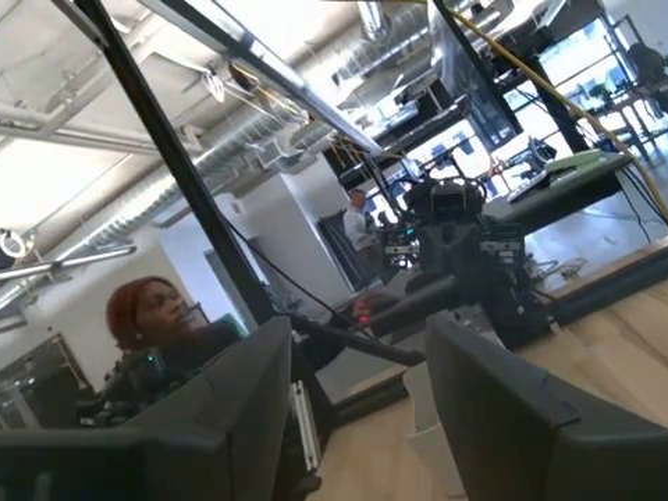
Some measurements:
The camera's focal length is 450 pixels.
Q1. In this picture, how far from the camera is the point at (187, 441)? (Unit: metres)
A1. 0.05

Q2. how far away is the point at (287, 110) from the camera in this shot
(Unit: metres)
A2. 4.77

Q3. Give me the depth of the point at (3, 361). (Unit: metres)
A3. 4.76

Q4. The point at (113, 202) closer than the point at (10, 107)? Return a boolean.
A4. False

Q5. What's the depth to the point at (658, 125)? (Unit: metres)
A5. 4.27

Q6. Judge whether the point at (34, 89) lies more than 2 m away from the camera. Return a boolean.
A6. True

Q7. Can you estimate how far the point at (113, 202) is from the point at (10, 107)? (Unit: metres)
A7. 2.01

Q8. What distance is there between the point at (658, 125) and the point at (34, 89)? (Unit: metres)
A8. 5.25

